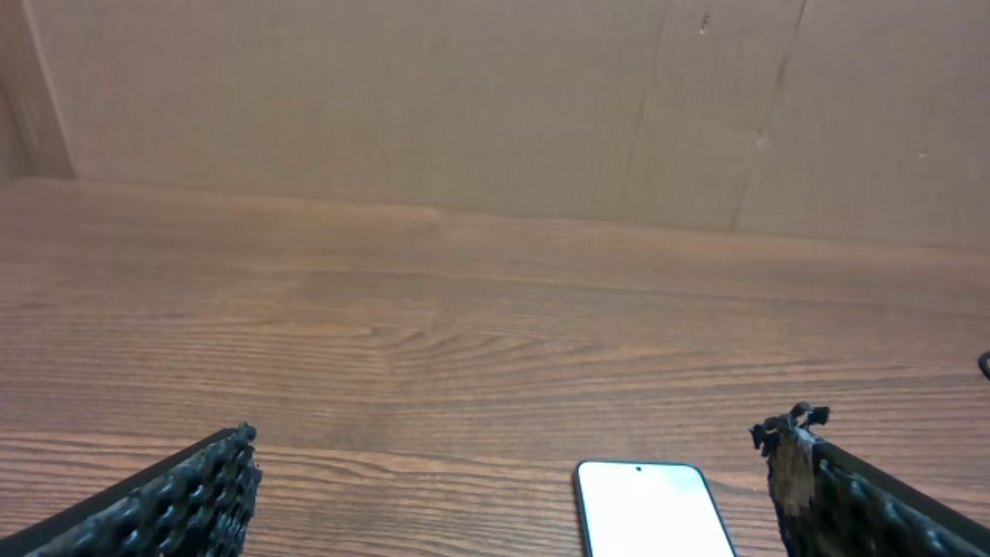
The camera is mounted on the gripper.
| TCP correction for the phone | right: 82 mm, down: 158 mm |
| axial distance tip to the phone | 118 mm |
